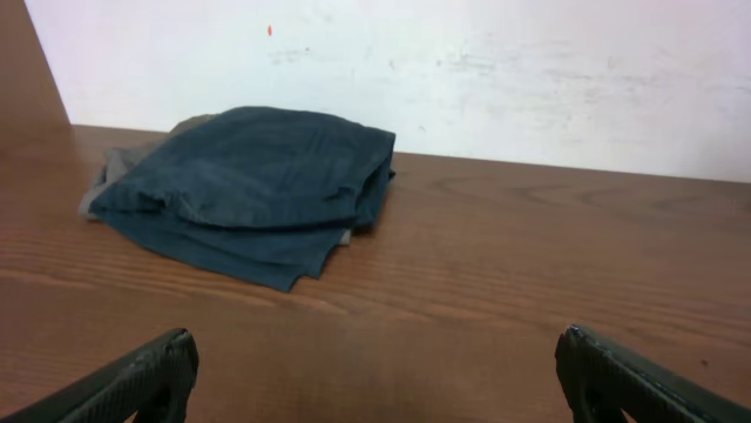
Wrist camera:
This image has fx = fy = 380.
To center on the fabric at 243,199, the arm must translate left.
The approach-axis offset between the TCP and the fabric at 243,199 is twenty-eight centimetres.
